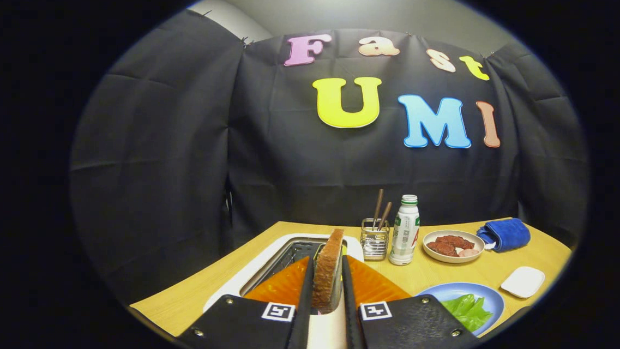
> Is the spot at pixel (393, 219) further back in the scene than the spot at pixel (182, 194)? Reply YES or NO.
YES
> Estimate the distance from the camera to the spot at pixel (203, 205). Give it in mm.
729 mm.
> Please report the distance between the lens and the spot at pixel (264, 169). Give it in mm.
Depth: 837 mm.
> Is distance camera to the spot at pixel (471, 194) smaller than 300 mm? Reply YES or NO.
NO
